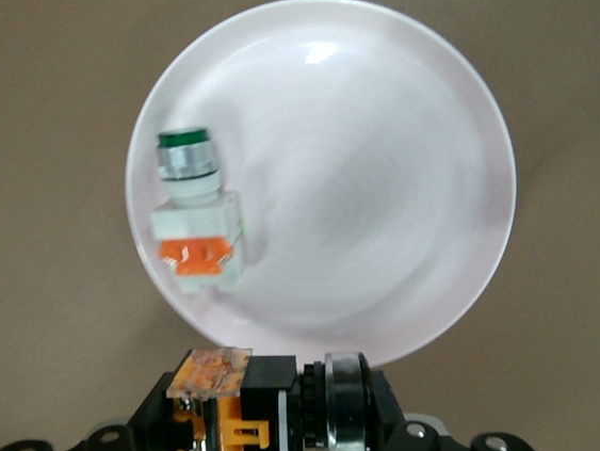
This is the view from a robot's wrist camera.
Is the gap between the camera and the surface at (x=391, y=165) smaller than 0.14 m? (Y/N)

N

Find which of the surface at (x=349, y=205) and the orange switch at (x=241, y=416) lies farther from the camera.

The surface at (x=349, y=205)

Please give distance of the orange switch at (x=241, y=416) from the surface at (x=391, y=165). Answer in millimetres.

~134 mm

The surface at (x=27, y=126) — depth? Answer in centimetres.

~21.4 cm

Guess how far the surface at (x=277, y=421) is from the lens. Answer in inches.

~4.8 in

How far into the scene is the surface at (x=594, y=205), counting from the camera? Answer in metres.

~0.203 m

